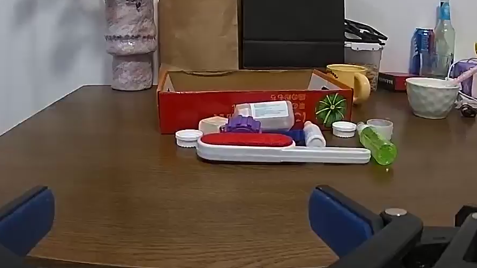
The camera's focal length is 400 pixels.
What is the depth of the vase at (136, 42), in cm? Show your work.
Real size ≈ 12.7 cm
Endpoints: (106, 43), (156, 42)
Size in pixels = √((156 − 106)² + (43 − 42)²) = 50 px
Depth = focal length × real size ÷ size in pixels = 400 × 12.7 ÷ 50 = 101.6 cm
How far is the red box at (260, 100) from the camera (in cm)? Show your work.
Real size ≈ 32.6 cm
Endpoints: (158, 100), (351, 100)
Size in pixels = 351 − 158 = 193 px
Depth = focal length × real size ÷ size in pixels = 400 × 32.6 ÷ 193 = 67.6 cm
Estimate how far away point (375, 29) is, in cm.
101.4
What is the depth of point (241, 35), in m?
0.972
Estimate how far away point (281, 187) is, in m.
0.446
